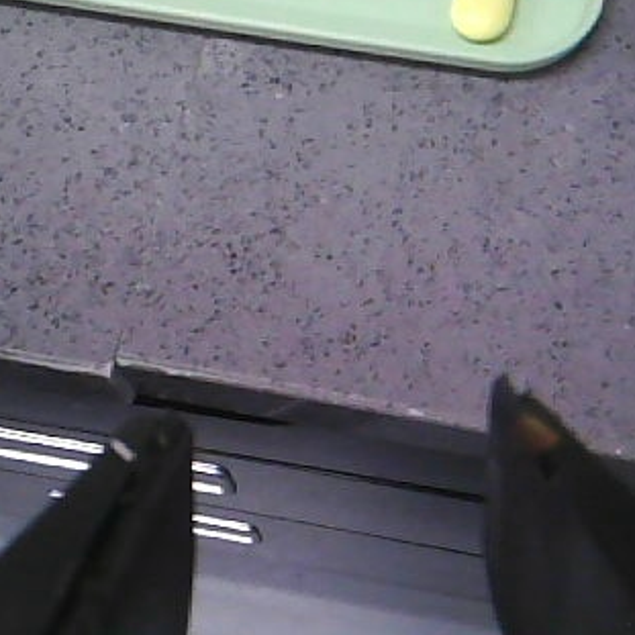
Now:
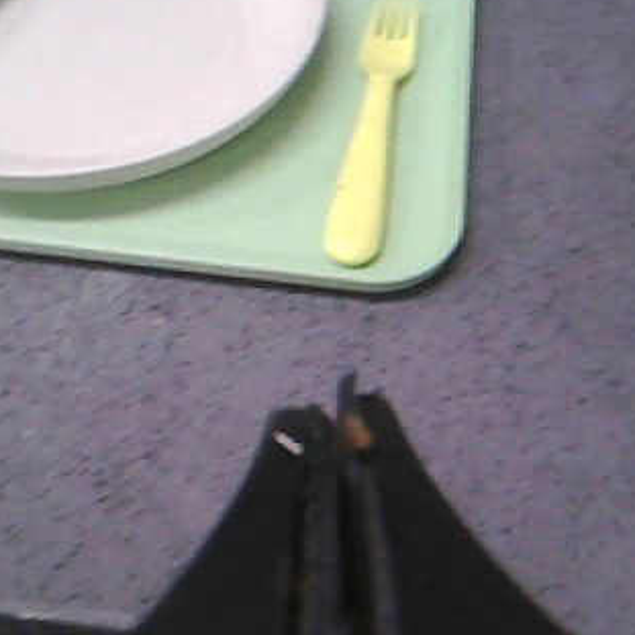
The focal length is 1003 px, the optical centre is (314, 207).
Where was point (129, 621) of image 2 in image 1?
[267, 383]
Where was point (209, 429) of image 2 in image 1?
[334, 209]
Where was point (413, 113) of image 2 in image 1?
out of view
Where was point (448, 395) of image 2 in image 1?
[579, 181]
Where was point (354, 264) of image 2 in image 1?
[482, 40]
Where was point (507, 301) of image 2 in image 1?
out of view
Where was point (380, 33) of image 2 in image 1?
out of view
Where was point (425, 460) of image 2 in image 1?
[552, 247]
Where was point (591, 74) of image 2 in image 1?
out of view
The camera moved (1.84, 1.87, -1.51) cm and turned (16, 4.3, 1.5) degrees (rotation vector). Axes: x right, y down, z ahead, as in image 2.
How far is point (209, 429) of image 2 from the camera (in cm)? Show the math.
Same point in image 1: (334, 209)
Lens distortion: small
With the camera's turn undone = (334, 209) rotated by (-16, -4.3, -1.5) degrees = (261, 498)
Shift in y = 498 - 429 = 69 px
Pixels from centre = 498 - 207 = 291 px
Depth = (focal length * move down - pixels from centre * move ahead) / shift = (1003 * 1.87 - 291 * (-1.51)) / 69 = (1875.61 - (-439.41)) / 69 = 2315.02 / 69 = 33.6 cm
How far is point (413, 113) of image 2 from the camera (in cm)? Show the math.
Same point in image 1: out of view, so can't triangulate
Depth by eye ~ 44.3 cm
